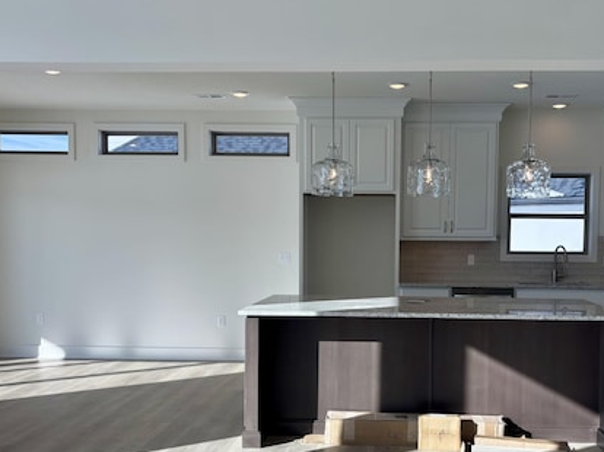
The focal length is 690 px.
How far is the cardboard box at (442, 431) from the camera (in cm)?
443.8
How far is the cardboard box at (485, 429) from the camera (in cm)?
453.1
